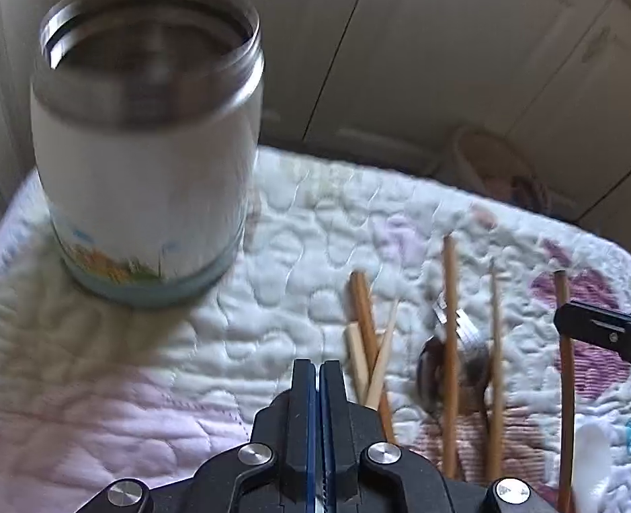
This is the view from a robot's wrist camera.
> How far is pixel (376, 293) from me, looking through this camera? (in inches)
9.4 inches
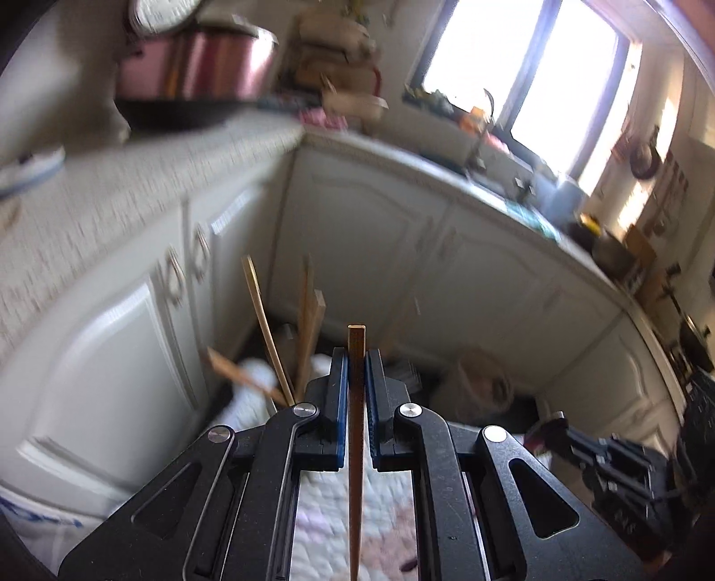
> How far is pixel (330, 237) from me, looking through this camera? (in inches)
32.6 inches
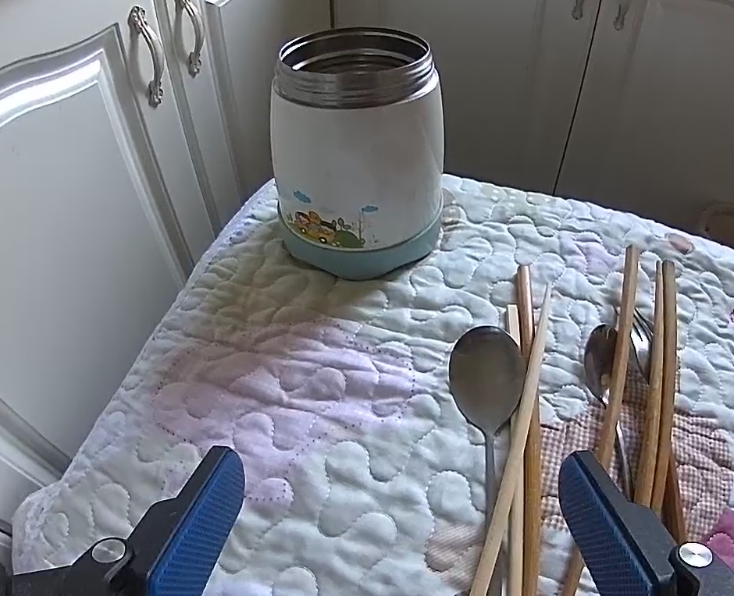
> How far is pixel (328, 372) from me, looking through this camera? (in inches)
9.7 inches
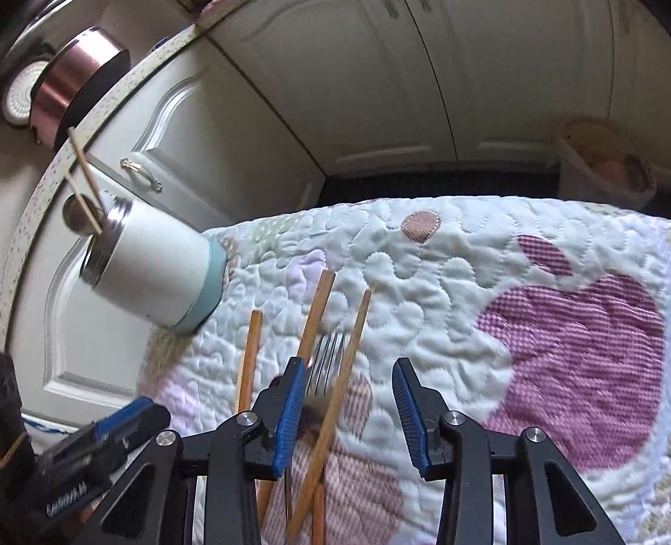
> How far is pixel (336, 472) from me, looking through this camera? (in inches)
5.1 inches
